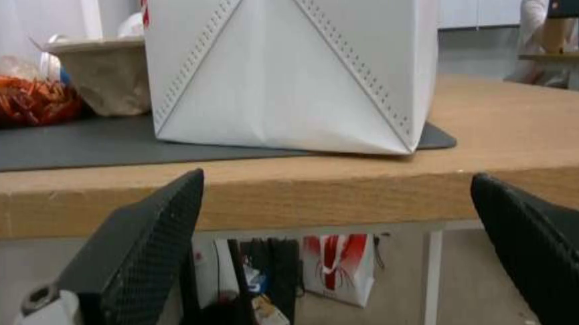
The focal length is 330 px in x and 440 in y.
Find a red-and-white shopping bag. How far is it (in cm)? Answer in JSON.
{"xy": [337, 260], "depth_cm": 134.1}
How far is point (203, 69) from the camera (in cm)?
22.9
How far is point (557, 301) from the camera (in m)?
0.081
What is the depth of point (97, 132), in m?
0.308
